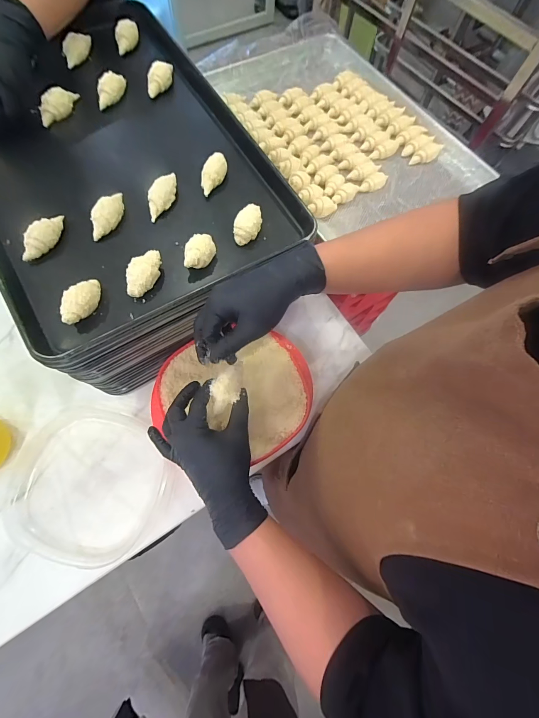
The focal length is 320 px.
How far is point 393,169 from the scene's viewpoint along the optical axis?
26.35 inches

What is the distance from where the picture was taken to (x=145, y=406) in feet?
1.80

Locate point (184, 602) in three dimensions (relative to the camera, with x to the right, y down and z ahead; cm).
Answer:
(-33.0, 95.3, 123.2)

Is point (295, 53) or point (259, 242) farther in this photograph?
point (295, 53)

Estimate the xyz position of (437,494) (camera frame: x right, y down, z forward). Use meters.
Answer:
(0.099, 0.080, 0.185)

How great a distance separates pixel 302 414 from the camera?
47.2 cm

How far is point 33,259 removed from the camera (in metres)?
0.42

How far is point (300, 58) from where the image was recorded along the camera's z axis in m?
0.79

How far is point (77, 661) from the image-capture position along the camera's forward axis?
1.13 meters

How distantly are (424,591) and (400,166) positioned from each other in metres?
0.76

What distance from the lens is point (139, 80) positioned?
54.9 cm

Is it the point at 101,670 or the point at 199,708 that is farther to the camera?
the point at 101,670

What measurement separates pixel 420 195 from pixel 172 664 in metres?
1.70

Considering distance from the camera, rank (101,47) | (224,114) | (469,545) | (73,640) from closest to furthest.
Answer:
(469,545)
(224,114)
(101,47)
(73,640)

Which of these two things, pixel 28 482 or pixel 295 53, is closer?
pixel 28 482

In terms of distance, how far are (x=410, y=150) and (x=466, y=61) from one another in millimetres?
744

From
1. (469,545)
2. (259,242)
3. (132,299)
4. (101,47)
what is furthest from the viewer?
(101,47)

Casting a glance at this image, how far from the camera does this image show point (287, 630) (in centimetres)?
29.8

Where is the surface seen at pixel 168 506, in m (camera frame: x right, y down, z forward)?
(-0.157, 0.231, 0.493)

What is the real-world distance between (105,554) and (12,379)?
333mm

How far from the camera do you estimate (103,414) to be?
52.9cm

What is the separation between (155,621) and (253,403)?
1270 millimetres

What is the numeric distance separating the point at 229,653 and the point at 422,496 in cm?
132.2
